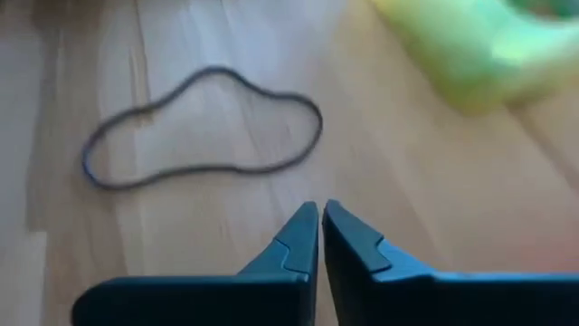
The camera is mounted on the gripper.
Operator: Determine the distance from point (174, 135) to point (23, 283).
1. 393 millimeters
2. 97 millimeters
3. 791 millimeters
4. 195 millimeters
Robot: 2
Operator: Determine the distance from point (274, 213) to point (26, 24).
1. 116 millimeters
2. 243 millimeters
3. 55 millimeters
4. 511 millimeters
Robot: 2
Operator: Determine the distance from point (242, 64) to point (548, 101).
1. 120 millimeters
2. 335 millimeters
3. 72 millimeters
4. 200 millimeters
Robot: 4
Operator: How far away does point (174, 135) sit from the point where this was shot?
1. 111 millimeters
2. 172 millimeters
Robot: 2
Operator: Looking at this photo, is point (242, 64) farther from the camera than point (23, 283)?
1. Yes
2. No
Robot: 1
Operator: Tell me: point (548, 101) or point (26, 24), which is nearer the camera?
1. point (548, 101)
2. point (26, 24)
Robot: 1
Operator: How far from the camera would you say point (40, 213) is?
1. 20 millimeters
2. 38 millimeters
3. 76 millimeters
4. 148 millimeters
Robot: 4
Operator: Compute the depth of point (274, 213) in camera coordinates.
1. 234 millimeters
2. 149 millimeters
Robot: 2
